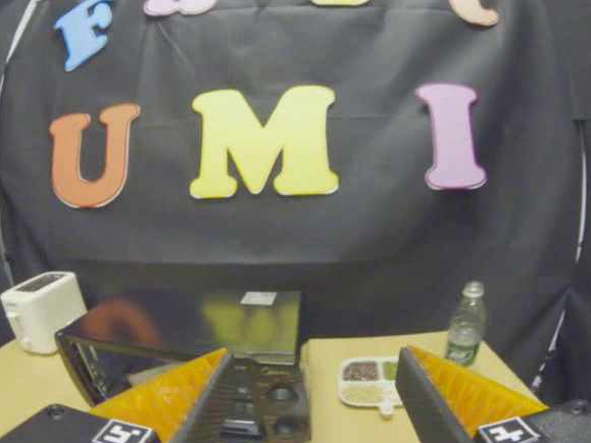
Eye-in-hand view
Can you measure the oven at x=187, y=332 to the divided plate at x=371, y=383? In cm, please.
About 31.6 centimetres
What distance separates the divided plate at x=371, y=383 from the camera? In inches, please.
About 18.5 inches
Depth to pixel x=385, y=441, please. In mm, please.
About 338 millimetres
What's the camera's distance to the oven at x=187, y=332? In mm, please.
About 370 millimetres
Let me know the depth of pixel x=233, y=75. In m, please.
About 0.697 metres
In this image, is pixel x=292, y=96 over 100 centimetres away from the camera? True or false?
False
